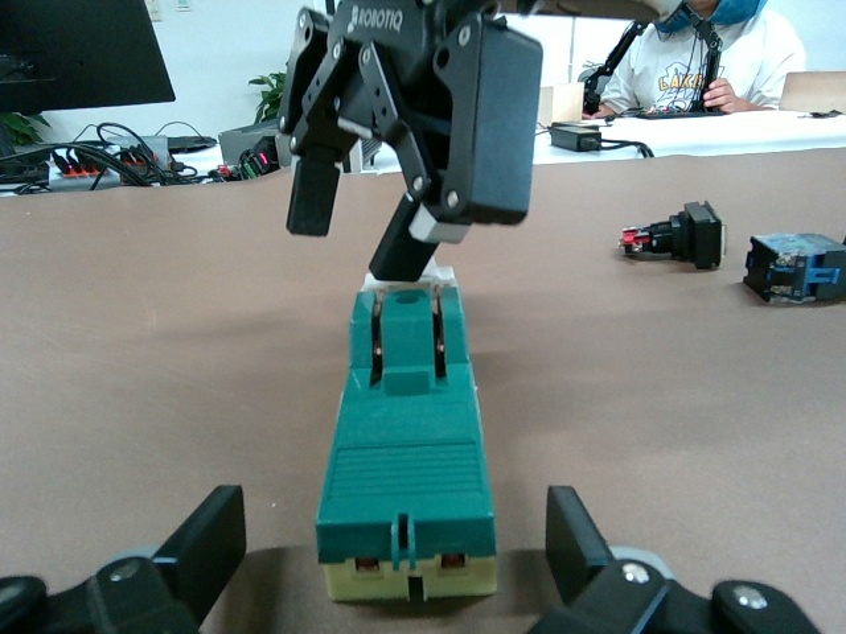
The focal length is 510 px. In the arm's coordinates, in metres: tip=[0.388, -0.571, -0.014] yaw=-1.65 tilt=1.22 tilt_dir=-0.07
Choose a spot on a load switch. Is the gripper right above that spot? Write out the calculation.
Load switch: pixel (411, 462)
Where the gripper would land: (395, 516)
Error right in the image ≈ 0.007 m
Error up in the image ≈ -0.014 m (measured in the arm's xy plane; from this camera angle, the point appears above the landing spot)
Image right, in the arm's axes = (cos(yaw), sin(yaw)) = (cos(-1.65), sin(-1.65)) = (-0.079, -0.997)
Image up, in the arm's axes = (-sin(yaw), cos(yaw)) = (0.997, -0.079)
Move = error right · image right + error up · image up = 0.007 · (-0.079, -0.997) + (-0.014) · (0.997, -0.079) = (-0.015, -0.006) m
Target = tip + move = (0.388, -0.571) + (-0.015, -0.006) = (0.373, -0.577) m
Length of the move = √((-0.015)² + (-0.006)²) = 0.016 m
Lined up (within 0.02 m)? 0.016 < 0.02, so yes
